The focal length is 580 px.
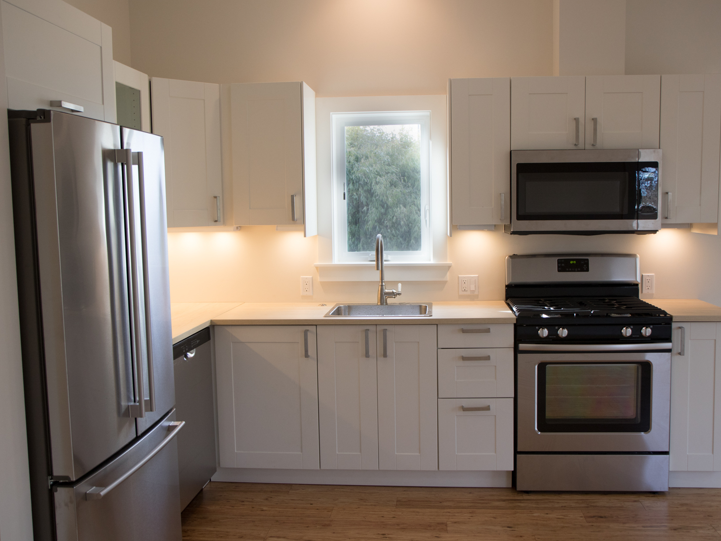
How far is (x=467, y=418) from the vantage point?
2.89 metres

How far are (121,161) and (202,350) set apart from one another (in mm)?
1289

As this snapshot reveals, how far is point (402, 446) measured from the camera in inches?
115

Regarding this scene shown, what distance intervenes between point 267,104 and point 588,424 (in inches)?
91.5

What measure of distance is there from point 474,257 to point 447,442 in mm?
1092

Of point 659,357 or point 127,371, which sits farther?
point 659,357

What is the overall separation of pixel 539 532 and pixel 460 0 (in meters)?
2.83

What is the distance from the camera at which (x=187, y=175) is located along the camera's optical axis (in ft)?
10.1

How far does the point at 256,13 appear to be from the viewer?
343cm

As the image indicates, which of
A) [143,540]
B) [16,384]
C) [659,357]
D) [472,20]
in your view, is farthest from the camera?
[472,20]

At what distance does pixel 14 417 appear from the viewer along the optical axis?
5.25ft

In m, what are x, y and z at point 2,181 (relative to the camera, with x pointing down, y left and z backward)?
(-0.24, 0.95, -1.56)

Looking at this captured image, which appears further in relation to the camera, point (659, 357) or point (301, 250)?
point (301, 250)

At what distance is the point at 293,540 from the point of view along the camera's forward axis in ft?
8.31

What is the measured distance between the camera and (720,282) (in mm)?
3299

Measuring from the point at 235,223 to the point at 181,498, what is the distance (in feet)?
4.60

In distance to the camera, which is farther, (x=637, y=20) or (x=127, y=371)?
(x=637, y=20)

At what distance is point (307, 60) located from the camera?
3424mm

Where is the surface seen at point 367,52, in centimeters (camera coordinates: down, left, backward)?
(-127, -4, -338)

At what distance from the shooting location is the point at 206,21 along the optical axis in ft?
11.4

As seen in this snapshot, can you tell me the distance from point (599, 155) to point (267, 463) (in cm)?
235

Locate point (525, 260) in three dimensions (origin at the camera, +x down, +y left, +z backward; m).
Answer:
(-0.06, -0.94, -3.27)

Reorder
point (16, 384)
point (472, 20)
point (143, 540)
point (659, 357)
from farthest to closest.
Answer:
point (472, 20)
point (659, 357)
point (143, 540)
point (16, 384)
